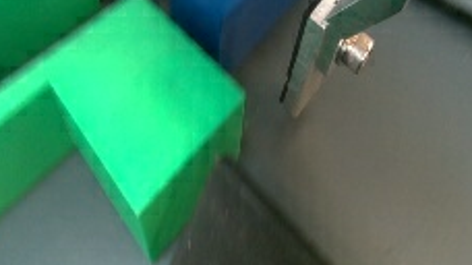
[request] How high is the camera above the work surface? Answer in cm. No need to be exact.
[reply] It's 11 cm up.
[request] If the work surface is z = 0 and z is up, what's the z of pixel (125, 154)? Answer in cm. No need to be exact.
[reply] Its height is 3 cm.
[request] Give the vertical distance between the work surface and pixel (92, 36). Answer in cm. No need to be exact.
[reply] Its height is 3 cm.
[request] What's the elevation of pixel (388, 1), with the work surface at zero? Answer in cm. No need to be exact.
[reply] Its height is 5 cm.
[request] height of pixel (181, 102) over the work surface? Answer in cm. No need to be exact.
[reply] It's 3 cm up.
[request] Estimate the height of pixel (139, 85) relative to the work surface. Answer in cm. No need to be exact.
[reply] It's 3 cm up.
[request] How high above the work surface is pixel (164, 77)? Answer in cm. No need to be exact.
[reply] It's 3 cm up.
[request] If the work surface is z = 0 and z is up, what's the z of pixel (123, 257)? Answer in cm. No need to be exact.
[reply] It's 0 cm up.
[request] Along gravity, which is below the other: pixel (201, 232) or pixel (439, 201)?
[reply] It's pixel (439, 201).
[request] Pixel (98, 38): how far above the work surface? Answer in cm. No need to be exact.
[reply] It's 3 cm up.
